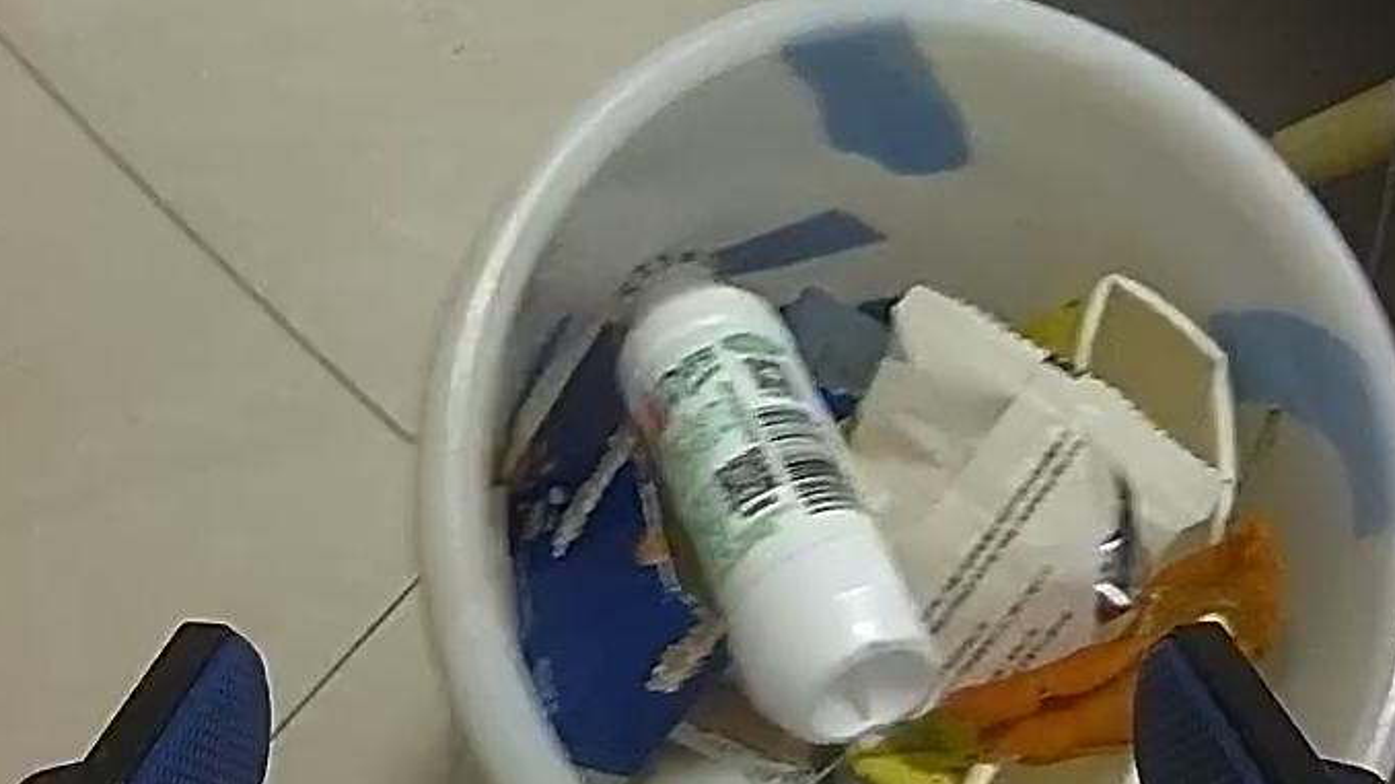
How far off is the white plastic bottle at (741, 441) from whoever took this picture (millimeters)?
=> 236 mm from the camera.
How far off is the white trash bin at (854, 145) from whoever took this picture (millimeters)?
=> 271 mm from the camera.
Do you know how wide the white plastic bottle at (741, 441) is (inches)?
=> Around 1.3 in, I'd say.
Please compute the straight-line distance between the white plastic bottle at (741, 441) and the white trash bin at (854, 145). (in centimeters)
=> I get 7.4 cm.
